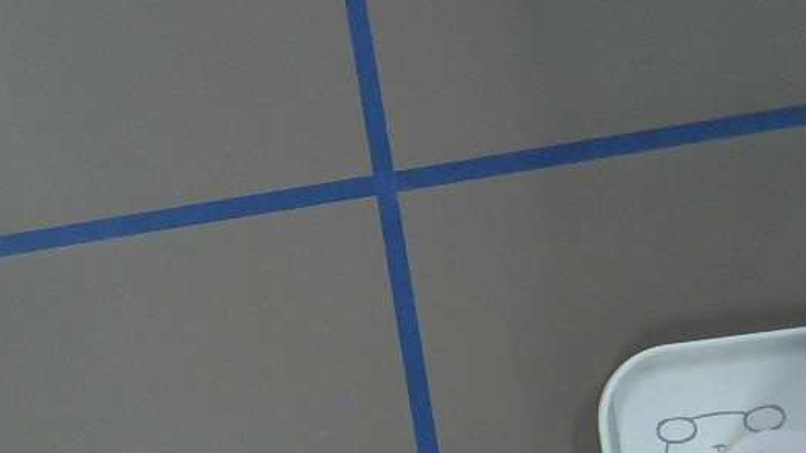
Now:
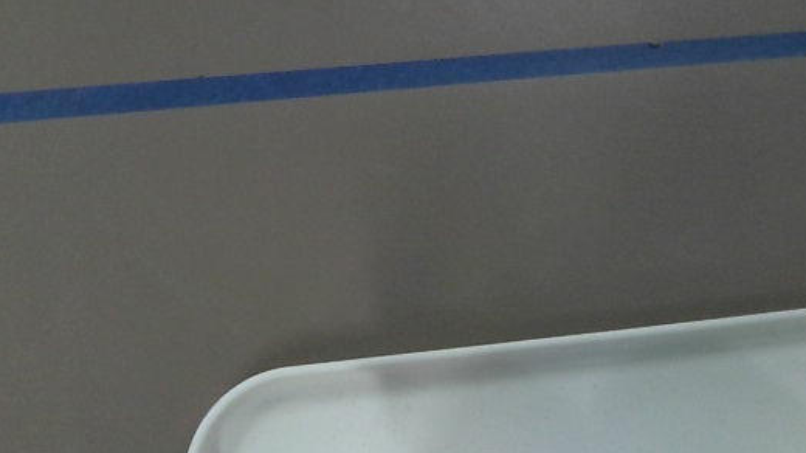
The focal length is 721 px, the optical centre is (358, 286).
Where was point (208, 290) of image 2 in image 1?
[598, 291]
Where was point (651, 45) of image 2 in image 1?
out of view
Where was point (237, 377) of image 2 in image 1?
[627, 351]
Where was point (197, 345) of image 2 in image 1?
[592, 329]
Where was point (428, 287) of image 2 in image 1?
[755, 284]
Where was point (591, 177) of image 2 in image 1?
out of view
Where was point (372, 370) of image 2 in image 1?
[722, 345]
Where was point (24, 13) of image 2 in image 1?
[463, 103]
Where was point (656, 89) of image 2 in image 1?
out of view
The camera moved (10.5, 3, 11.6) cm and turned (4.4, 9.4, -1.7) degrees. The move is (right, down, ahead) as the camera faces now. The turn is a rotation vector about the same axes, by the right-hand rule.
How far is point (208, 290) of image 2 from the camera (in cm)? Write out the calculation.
Match in image 1: (598, 291)
Lens distortion: small
With the camera's turn undone = (598, 291) rotated by (-4.4, -9.4, 1.7) degrees = (472, 350)
Parallax in x = 472 − 208 = 264 px
Pixels from centre = 472 − 358 = 114 px
Depth = (focal length × move right − pixels from centre × move ahead) / parallax = (721 × 10.5 − 114 × 11.6) / 264 = (7570.5 − 1322.4) / 264 = 6248.1 / 264 = 23.7 cm
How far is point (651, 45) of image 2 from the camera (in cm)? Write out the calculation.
Match in image 1: out of view, so can't triangulate
Depth ≈ 27.0 cm
